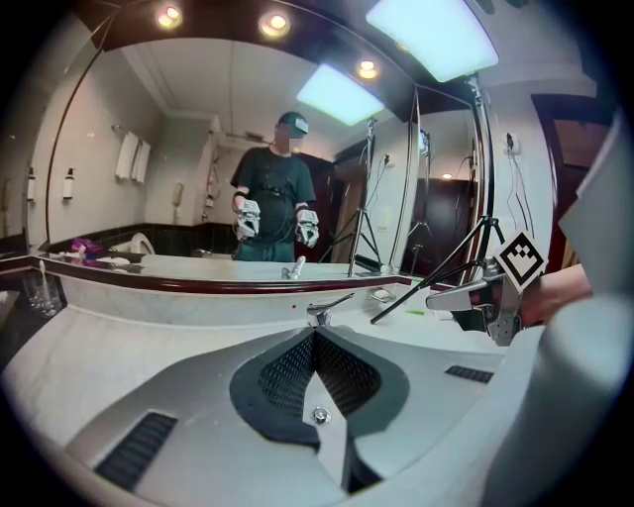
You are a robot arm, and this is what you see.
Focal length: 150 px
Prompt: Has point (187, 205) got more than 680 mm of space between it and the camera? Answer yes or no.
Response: Yes.

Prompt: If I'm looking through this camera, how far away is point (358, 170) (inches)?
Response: 64.7 in.

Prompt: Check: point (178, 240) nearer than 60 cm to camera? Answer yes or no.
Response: No.

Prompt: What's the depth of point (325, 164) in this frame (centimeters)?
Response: 192.3 cm.

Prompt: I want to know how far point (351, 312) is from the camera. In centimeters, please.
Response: 51.4 cm.

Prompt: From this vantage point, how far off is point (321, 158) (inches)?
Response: 73.2 in.

